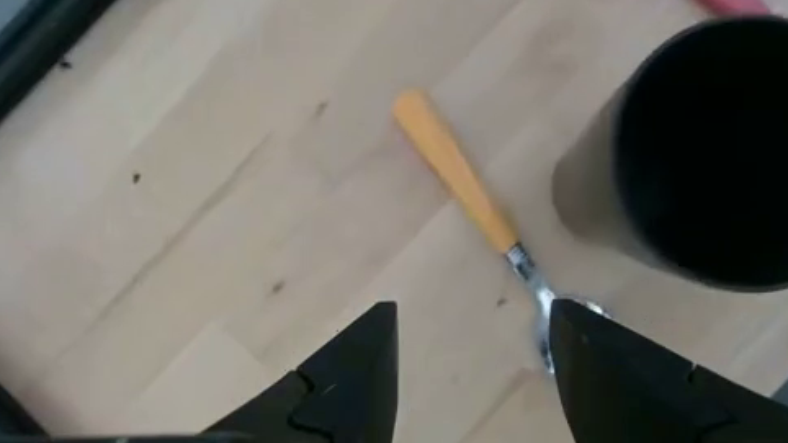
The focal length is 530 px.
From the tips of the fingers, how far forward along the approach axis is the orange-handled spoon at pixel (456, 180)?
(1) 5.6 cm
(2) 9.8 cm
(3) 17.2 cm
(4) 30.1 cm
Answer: 3
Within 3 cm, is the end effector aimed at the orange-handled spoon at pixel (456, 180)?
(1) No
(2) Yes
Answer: 2
